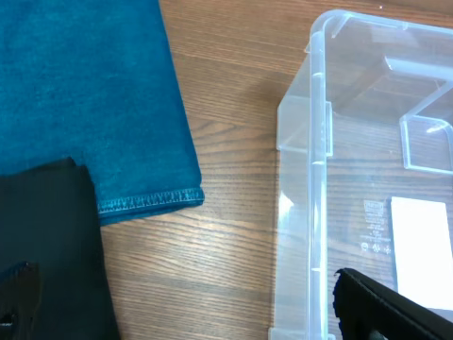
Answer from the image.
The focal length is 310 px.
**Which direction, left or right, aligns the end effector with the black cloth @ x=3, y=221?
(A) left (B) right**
(A)

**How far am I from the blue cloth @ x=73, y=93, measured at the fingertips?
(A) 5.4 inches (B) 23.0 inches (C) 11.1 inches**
(C)

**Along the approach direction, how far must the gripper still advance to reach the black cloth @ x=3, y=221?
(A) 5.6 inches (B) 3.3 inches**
(A)

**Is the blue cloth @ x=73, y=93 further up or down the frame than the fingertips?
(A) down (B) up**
(B)

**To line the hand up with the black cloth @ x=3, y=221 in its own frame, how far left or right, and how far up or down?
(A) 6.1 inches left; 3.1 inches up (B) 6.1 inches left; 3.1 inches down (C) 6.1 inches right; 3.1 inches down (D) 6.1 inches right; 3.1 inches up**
(B)

